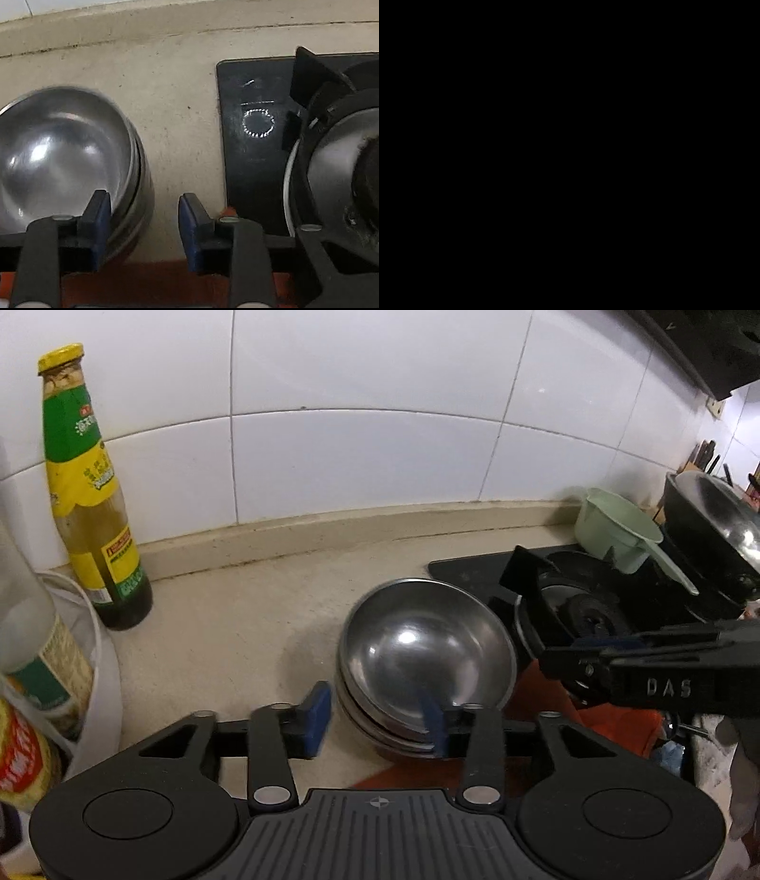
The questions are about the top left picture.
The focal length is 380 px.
What's the camera depth reading for the surface at (272, 185), in m? Format: JSON

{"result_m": 0.29}

Need to know the nearer one: the surface at (19, 60) or the surface at (283, 121). Format: JSON

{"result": "surface at (283, 121)"}

I'd like the distance from the camera to the surface at (210, 71). (Unit: m) Format: JSON

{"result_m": 0.37}

